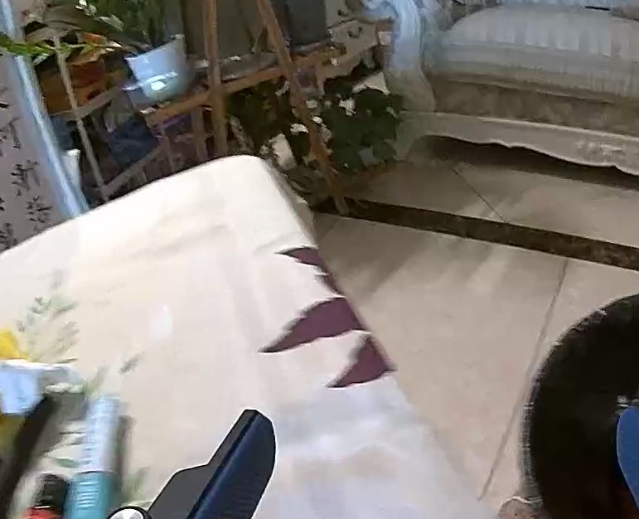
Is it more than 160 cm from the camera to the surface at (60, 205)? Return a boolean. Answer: False
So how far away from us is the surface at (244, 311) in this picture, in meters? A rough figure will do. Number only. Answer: 0.28
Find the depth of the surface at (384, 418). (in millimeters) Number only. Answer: 201
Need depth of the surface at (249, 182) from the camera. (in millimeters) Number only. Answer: 406
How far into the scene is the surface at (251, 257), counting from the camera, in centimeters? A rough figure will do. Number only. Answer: 32
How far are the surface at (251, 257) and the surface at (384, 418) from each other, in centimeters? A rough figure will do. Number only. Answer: 15
